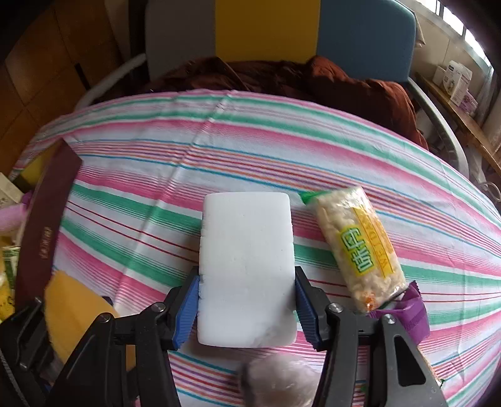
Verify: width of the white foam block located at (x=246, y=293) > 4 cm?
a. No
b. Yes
b
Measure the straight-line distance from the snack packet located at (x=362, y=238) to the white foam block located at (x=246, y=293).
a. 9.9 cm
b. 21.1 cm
a
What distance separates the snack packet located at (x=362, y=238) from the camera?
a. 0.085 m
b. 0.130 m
b
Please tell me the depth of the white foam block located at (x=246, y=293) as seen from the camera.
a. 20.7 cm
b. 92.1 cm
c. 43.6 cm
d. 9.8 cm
d
